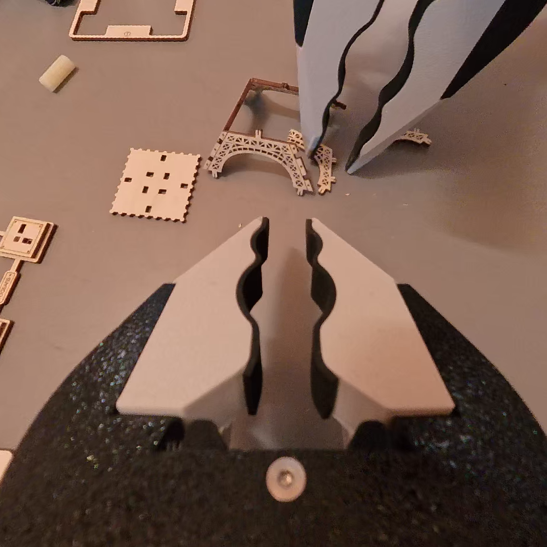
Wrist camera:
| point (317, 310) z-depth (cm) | 17.5 |
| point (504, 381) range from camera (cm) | 6.8 |
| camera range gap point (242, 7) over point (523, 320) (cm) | 7.7 |
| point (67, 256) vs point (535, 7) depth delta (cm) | 9.0 |
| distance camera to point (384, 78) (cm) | 21.3 |
